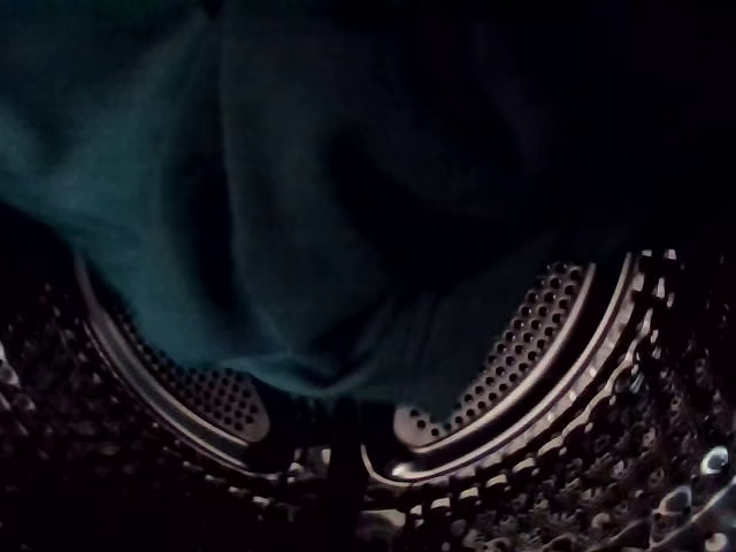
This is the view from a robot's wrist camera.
Tell me the distance between the camera and the drum at (516, 357). Answer in cm. Leave out the unit. 8.0
Could you estimate how far pixel (84, 252) is from the camera? Answer in cm. Leave out the unit. 8.4
how far between pixel (557, 372) and the drum at (516, 357)
Answer in cm. Leave out the unit. 0.9
From this vantage point, how far off is pixel (386, 403)? Answer in cm. Leave out the unit. 8.5
Is pixel (466, 429) in excess of 10cm from the lens? No
Distance of pixel (557, 372) from the lens? Answer in cm. Leave out the unit. 7.7
Estimate, in the real 3D scene, the distance from pixel (84, 252) to pixel (405, 459). Answer in cm. Leave out the unit. 9.3
Depth to pixel (404, 460), please. Answer in cm. Leave out the unit. 8.5
